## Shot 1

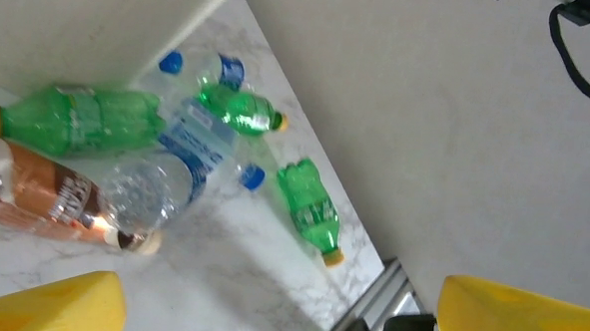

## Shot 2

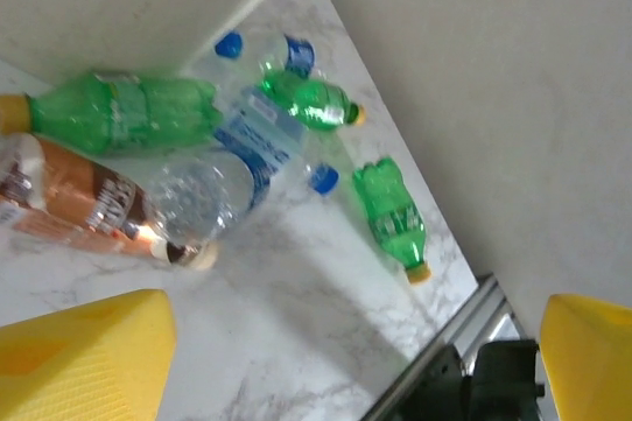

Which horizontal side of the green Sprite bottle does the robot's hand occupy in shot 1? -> Right.
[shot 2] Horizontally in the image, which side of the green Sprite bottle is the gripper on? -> Right.
